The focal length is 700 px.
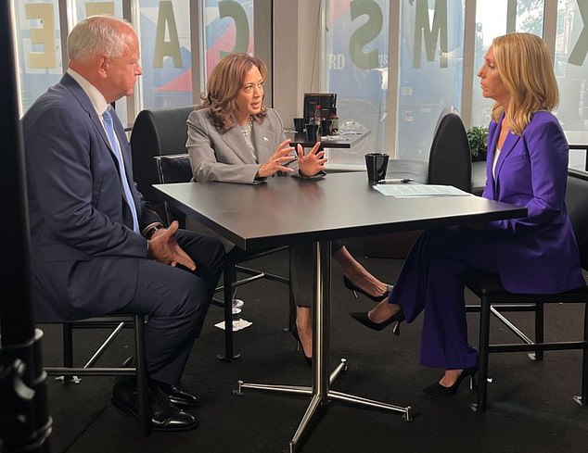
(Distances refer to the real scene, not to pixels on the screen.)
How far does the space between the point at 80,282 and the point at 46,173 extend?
1.08 feet

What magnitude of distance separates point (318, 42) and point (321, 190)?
10.3 ft

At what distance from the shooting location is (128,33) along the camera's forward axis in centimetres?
226

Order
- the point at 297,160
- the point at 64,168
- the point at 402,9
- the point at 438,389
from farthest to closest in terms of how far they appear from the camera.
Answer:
the point at 402,9, the point at 297,160, the point at 438,389, the point at 64,168

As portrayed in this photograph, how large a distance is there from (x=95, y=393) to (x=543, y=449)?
1505 mm

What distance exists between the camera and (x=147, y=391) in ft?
7.13

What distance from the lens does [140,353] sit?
2137 millimetres

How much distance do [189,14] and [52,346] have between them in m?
3.40

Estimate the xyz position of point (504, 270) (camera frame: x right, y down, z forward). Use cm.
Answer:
(69, 15, 229)

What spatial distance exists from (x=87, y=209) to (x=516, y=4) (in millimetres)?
3937

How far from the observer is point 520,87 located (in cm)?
237

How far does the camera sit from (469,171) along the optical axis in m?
3.86

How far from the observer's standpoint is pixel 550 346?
2.37m

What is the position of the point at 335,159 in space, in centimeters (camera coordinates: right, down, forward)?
(32, -52, 546)

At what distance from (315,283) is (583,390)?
100 cm

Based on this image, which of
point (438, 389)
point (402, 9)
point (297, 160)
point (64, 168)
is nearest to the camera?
point (64, 168)

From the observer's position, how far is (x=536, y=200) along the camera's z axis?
7.34 feet

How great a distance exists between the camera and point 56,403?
7.92 feet

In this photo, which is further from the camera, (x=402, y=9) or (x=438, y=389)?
(x=402, y=9)

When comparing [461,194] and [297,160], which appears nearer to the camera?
[461,194]

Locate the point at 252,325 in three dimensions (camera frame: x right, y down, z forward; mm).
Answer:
(-189, 454, 3205)

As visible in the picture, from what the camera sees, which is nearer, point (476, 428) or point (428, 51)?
point (476, 428)

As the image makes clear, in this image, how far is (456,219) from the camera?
6.20 feet
